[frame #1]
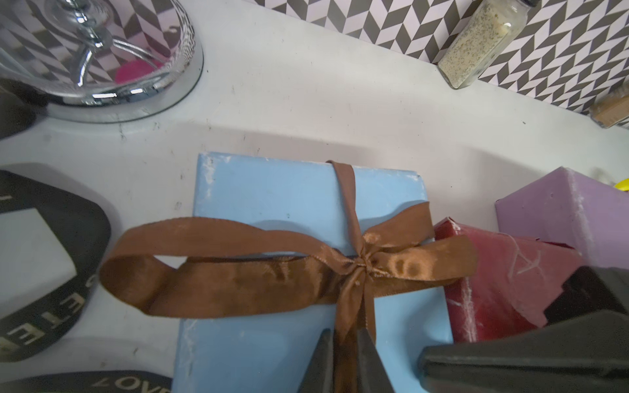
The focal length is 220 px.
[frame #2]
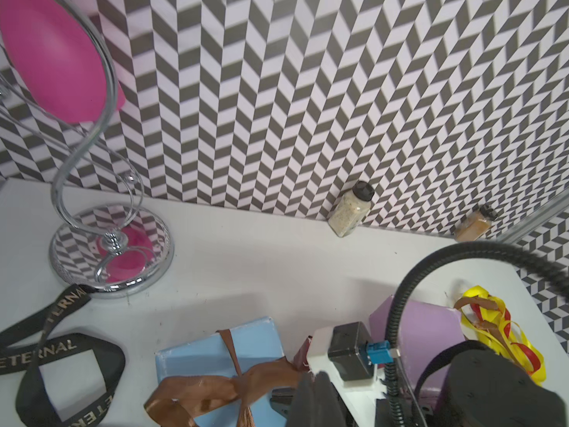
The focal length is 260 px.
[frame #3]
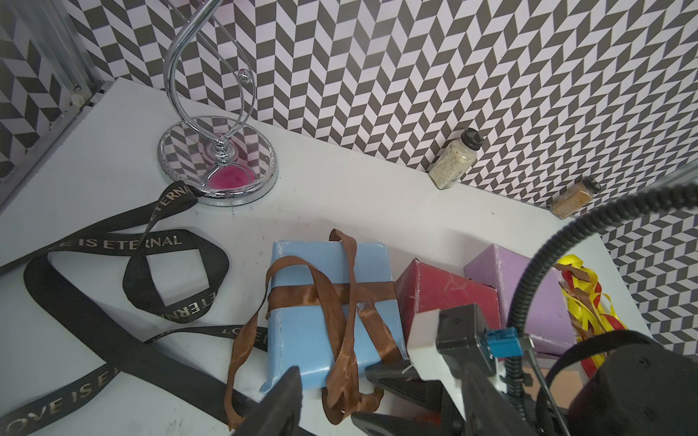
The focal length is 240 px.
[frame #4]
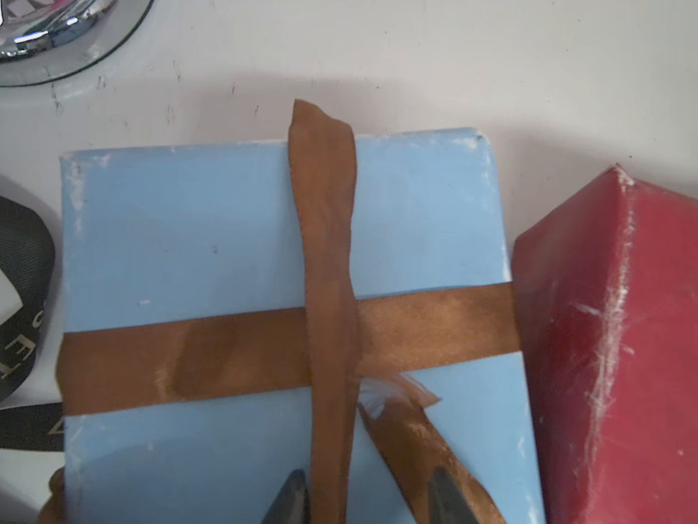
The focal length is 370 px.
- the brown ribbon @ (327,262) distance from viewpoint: 11.3 centimetres
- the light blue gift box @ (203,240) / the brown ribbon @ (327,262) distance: 4.1 centimetres
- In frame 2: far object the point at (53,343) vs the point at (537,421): the point at (53,343)
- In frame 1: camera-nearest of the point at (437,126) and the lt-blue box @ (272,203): the lt-blue box @ (272,203)
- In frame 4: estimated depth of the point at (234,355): 11.1 centimetres
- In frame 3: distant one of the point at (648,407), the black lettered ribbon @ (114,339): the black lettered ribbon @ (114,339)
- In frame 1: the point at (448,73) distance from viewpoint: 34.2 centimetres
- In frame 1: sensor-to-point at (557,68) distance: 38.0 centimetres
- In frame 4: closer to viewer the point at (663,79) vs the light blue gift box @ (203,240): the light blue gift box @ (203,240)
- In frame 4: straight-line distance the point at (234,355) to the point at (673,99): 30.9 centimetres
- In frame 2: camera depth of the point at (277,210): 58.9 centimetres
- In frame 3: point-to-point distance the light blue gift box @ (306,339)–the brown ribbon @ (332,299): 4.3 centimetres
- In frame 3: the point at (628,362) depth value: 12.3 centimetres
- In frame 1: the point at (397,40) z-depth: 32.8 centimetres
